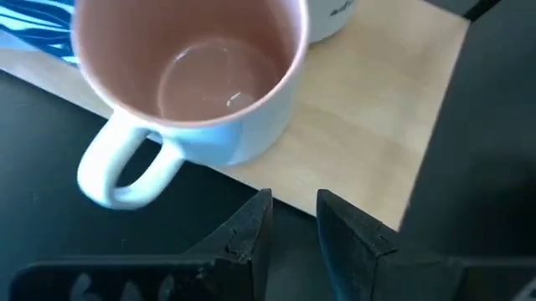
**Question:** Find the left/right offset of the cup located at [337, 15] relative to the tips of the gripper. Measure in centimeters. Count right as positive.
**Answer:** +3.6

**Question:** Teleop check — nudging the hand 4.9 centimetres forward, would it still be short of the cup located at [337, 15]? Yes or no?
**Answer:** yes

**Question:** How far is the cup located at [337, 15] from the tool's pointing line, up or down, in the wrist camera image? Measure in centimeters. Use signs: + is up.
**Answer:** +8.1

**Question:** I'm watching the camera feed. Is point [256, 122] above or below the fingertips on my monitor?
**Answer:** above

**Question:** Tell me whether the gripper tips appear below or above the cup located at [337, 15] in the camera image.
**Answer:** below

